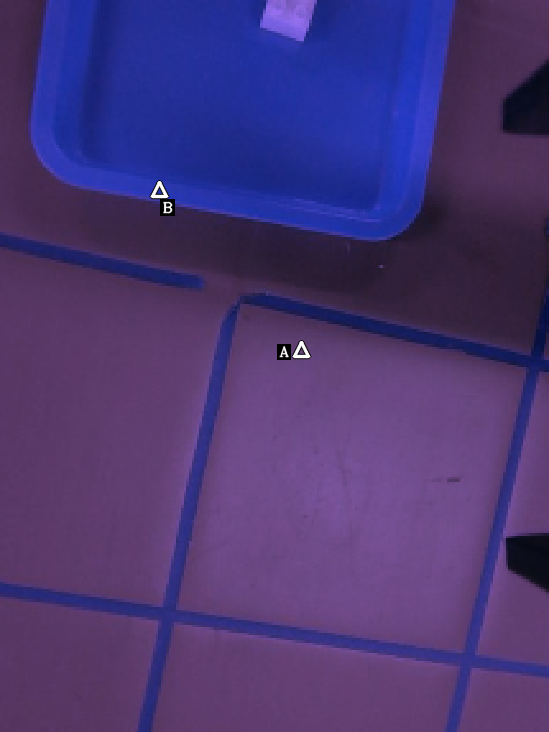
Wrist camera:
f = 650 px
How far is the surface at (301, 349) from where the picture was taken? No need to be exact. roughly 48 centimetres
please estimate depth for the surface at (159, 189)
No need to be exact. roughly 43 centimetres
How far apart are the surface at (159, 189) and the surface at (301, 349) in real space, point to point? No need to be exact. roughly 15 centimetres
